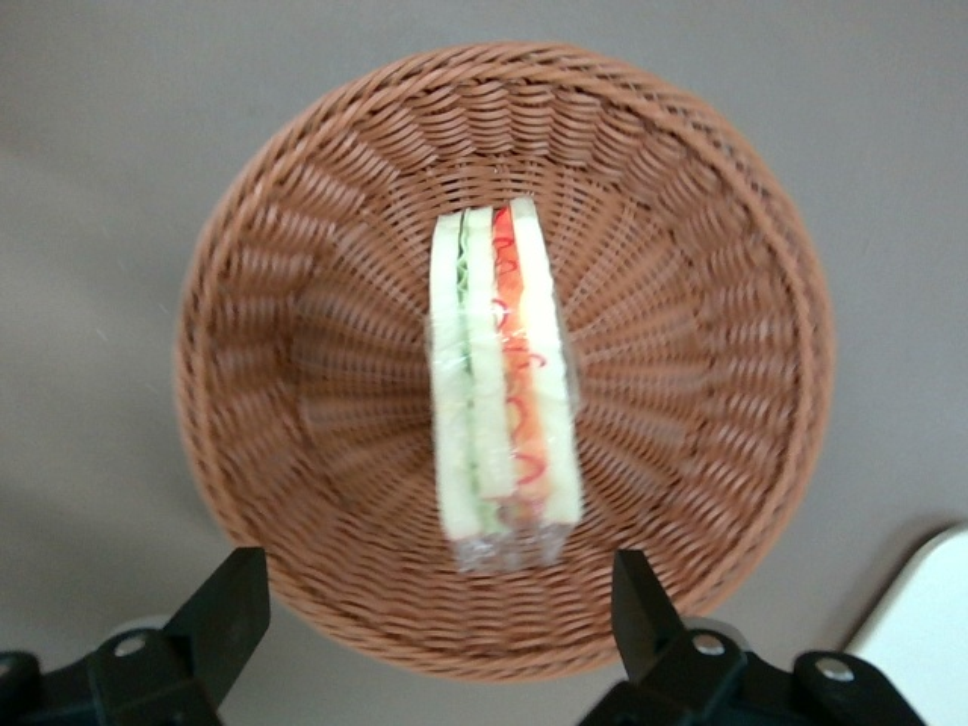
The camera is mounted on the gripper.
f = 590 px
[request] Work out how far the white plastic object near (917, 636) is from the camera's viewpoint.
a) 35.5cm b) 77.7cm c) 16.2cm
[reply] a
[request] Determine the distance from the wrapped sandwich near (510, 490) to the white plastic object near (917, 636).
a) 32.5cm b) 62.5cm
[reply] a
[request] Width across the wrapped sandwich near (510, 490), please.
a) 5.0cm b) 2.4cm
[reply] a
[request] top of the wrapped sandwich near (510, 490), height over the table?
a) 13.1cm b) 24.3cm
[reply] a
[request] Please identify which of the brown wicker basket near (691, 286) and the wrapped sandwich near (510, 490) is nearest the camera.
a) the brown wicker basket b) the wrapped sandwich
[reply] b
